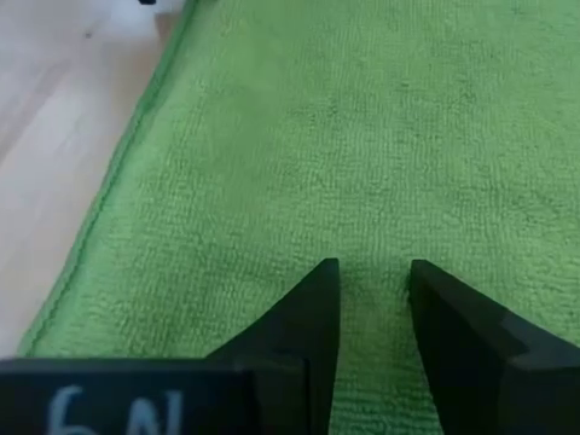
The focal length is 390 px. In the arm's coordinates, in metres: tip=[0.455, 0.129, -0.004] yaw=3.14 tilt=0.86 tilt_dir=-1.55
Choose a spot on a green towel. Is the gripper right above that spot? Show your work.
Green towel: pixel (486, 137)
Where the gripper would land: (385, 283)
Offset right in the picture ~ 0.035 m
Offset up in the picture ~ 0.050 m
Picture right, in the arm's axes = (cos(yaw), sin(yaw)) = (cos(3.14), sin(3.14)) = (-1.000, 0.002)
Picture up, in the arm's axes = (-sin(yaw), cos(yaw)) = (-0.002, -1.000)
Move = offset right * picture right + offset up * picture up = 0.035 * (-1.000, 0.002) + 0.050 * (-0.002, -1.000) = (-0.035, -0.050) m
Goal = tip + move = (0.455, 0.129) + (-0.035, -0.050) = (0.420, 0.079) m
Distance to move = sqrt((-0.035)**2 + (-0.050)**2) = 0.061 m
Lined up (within 0.02 m)? 0.061 >= 0.02, so no
